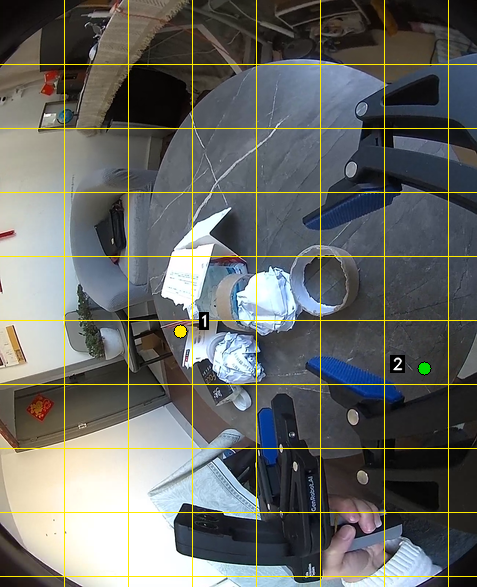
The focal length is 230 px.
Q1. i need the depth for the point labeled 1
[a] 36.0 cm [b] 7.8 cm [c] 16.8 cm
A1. a

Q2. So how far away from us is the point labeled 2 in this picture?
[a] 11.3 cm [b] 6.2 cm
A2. a

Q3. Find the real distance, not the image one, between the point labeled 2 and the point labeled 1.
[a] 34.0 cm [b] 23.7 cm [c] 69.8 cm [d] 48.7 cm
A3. a

